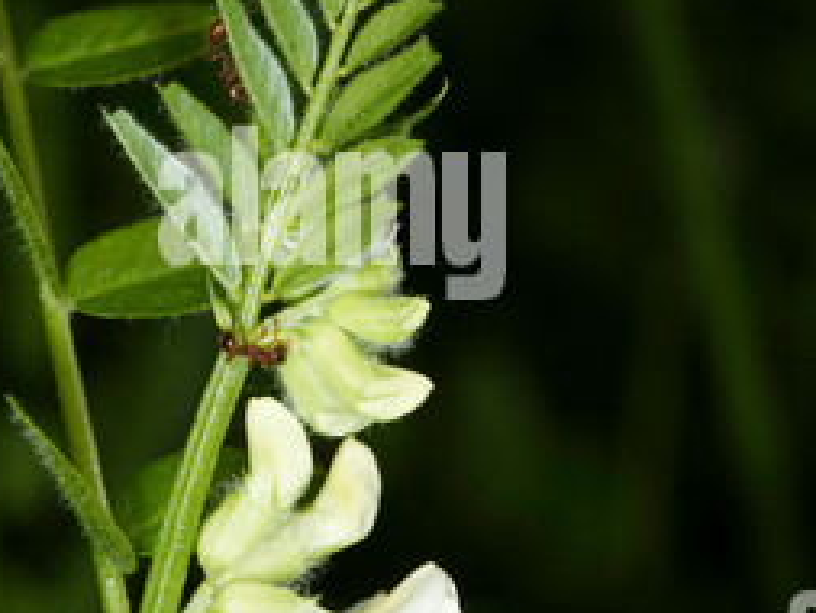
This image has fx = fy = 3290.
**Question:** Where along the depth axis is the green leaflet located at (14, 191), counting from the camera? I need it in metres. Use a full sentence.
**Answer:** Looking through the camera, the green leaflet located at (14, 191) is about 0.24 m away.

